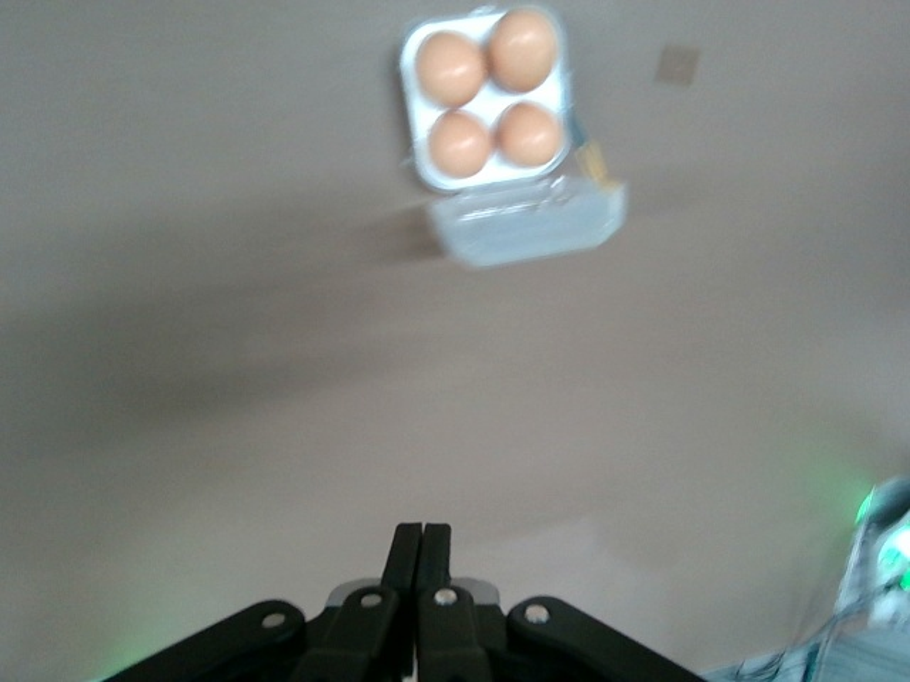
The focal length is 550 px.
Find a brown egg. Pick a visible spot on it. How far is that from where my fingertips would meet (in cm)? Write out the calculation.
Where the fingertips would meet: at (424, 555), depth ≈ 16.4 cm
Brown egg: at (522, 43), depth ≈ 31.3 cm
Forward = object depth - fingertip depth = 31.3 - 16.4 = 14.9 cm
Right of the fingertips ≈ 4.6 cm
Down from the fingertips ≈ -23.6 cm
Total distance = √(forward² + right² + down²) = √(14.9² + 4.6² + (-23.6)²) = 28.3 cm
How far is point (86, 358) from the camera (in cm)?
40.3
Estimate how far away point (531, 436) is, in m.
0.51
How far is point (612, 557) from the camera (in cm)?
59.9
